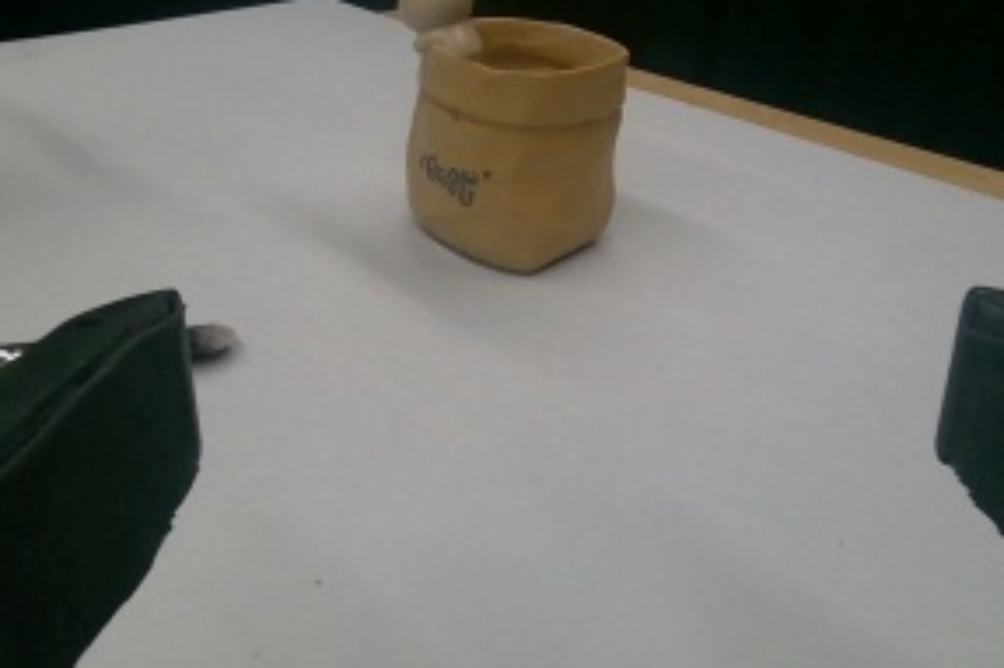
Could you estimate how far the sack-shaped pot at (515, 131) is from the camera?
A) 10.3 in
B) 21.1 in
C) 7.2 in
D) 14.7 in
A
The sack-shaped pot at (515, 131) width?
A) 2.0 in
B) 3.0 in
B
